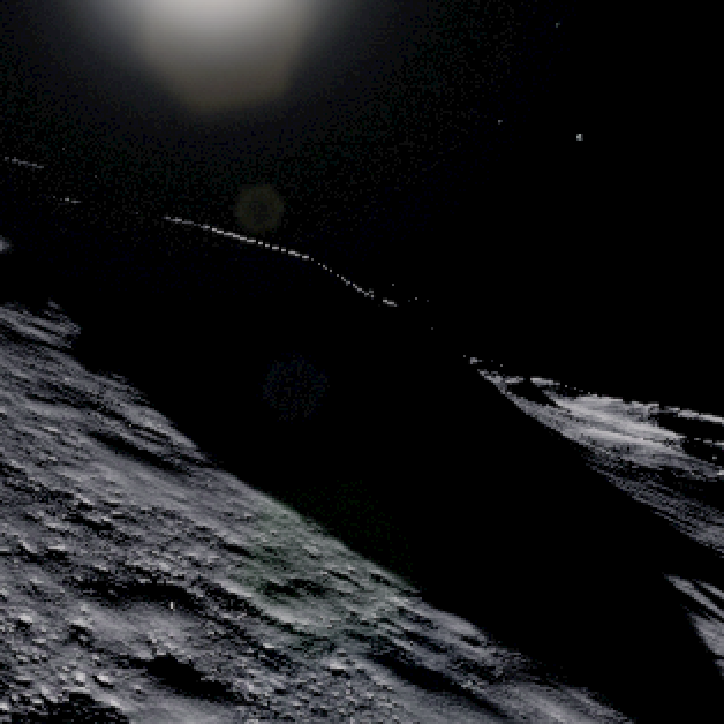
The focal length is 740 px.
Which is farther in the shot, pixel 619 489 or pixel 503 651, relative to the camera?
pixel 619 489

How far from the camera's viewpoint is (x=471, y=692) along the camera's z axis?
6.70 meters

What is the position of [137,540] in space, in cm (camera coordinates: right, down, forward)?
(-200, 154, 645)

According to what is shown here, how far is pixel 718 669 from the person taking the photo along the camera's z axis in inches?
427

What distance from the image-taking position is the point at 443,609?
833 centimetres

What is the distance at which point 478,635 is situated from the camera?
807 cm

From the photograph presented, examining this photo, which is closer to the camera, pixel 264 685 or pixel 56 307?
pixel 264 685

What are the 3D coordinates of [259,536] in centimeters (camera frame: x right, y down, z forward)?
(-114, 180, 791)

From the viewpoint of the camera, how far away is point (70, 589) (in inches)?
206

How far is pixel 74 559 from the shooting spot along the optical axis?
5643 mm

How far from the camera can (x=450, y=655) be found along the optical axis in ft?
23.8

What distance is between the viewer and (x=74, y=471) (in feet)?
23.8

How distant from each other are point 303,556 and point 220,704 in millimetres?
3112

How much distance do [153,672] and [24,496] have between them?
2.27 m

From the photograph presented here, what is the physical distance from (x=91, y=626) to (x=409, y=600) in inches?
156

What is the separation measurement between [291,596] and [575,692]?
9.79 ft

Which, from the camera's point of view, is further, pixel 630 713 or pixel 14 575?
pixel 630 713

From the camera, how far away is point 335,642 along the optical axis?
6.41 m

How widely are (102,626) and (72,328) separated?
9.80 meters

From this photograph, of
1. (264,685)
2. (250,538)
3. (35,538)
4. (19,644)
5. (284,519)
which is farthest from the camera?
(284,519)

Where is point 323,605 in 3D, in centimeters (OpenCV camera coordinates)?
(-41, 219, 702)

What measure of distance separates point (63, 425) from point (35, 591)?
145 inches

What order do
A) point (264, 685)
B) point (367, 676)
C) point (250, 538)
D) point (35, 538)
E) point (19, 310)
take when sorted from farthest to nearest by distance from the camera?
point (19, 310)
point (250, 538)
point (367, 676)
point (35, 538)
point (264, 685)
